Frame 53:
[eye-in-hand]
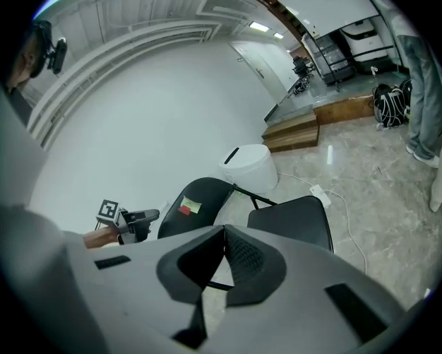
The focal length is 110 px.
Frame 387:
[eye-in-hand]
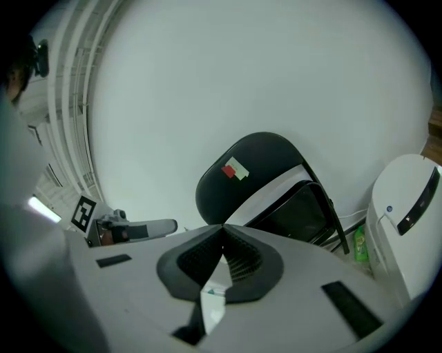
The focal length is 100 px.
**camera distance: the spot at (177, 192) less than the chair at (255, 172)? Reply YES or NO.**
NO

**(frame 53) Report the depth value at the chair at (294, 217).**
about 41.7 centimetres

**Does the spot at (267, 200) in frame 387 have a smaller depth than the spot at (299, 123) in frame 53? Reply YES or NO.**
YES

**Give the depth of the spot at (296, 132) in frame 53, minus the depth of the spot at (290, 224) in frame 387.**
97.5 centimetres

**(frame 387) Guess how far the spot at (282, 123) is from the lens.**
about 32.0 centimetres

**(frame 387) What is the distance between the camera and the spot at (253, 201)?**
about 48.4 centimetres

